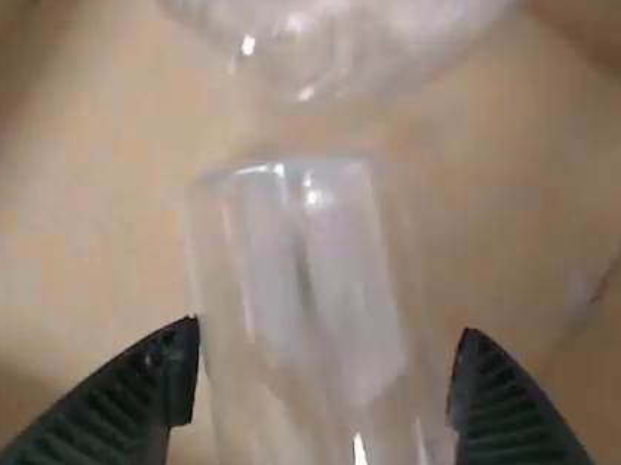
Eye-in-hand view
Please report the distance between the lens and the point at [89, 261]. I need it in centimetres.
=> I'd say 18.0 cm.
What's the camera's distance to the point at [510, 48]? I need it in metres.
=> Its depth is about 0.198 m.
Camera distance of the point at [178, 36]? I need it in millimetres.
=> Close to 179 mm.
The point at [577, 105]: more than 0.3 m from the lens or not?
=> No
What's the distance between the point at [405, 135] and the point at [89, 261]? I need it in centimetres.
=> roughly 9.6 cm
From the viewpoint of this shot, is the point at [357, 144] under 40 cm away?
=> Yes
